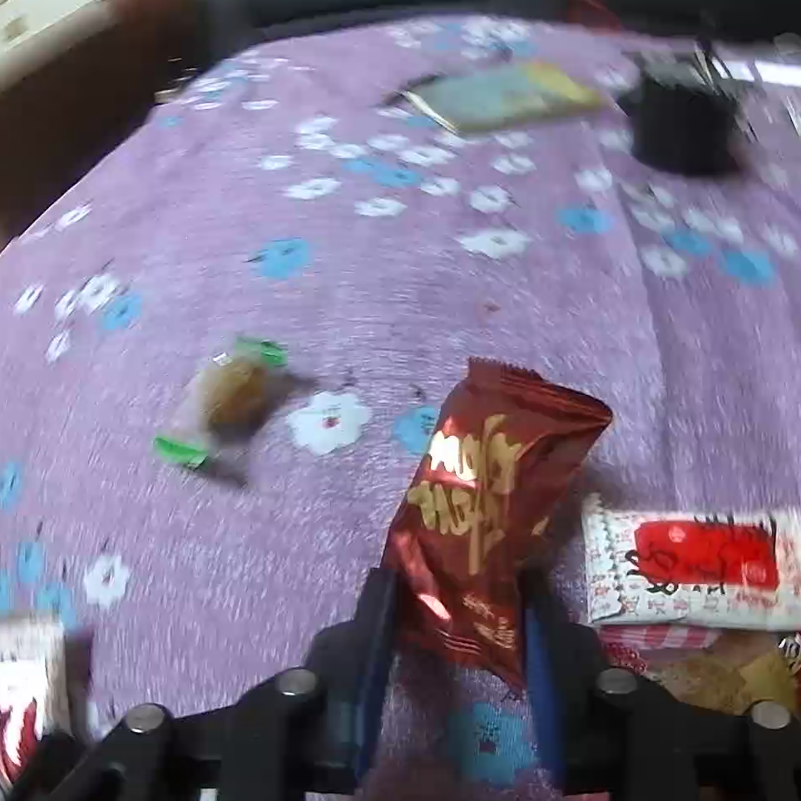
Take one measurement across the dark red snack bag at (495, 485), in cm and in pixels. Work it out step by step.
Actual span ≈ 6.8 cm
Edges: (441, 651), (533, 373)
Apparent span = √((533 - 441)² + (651 - 373)²) = 293 px
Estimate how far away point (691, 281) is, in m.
0.17
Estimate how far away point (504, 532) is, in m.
0.11
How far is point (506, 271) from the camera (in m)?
0.18
